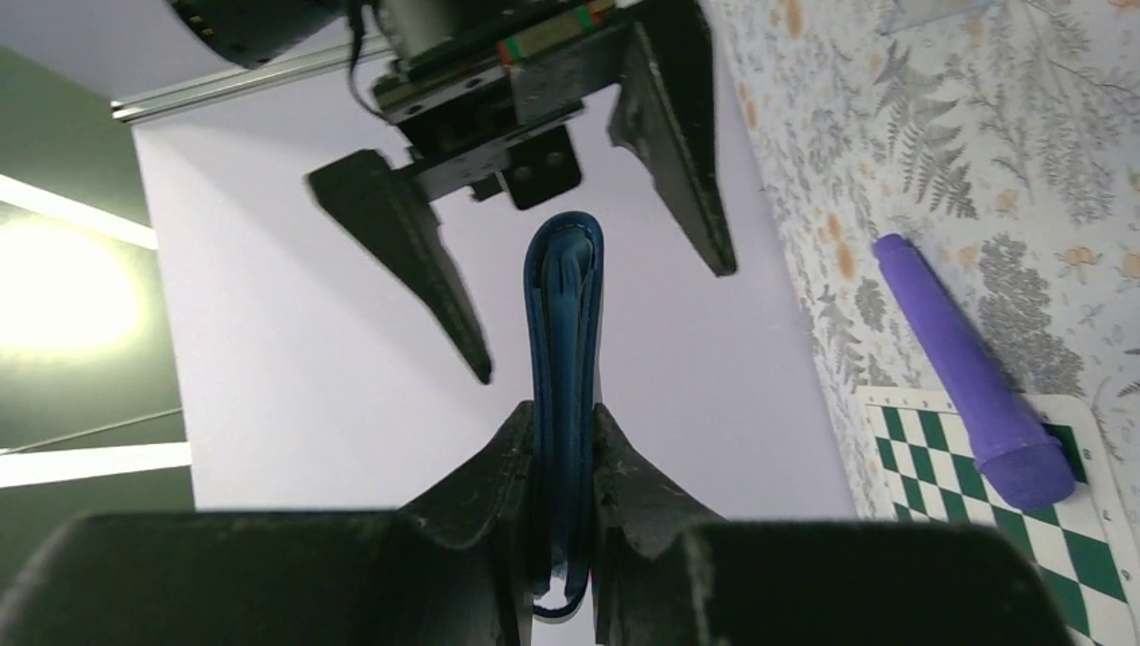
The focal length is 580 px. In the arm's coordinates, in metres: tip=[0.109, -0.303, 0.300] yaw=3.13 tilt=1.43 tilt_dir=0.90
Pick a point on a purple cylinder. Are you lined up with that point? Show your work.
Purple cylinder: at (1023, 464)
Where the gripper would land if it went straight down: right of the picture
Error right in the picture ~ 0.166 m (measured parallel to the ground, though from here the point appears left of the landing spot)
Error up in the picture ~ -0.194 m
Picture right, in the arm's axes = (cos(yaw), sin(yaw)) = (cos(3.13), sin(3.13)) = (-1.000, 0.012)
Picture up, in the arm's axes = (-sin(yaw), cos(yaw)) = (-0.012, -1.000)
Move = error right * picture right + error up * picture up = 0.166 * (-1.000, 0.012) + (-0.194) * (-0.012, -1.000) = (-0.164, 0.196) m
Target = tip + move = (0.109, -0.303) + (-0.164, 0.196) = (-0.055, -0.107) m
Length of the move = sqrt((-0.164)**2 + 0.196**2) = 0.256 m
Lined up (within 0.02 m)? 0.256 >= 0.02, so no
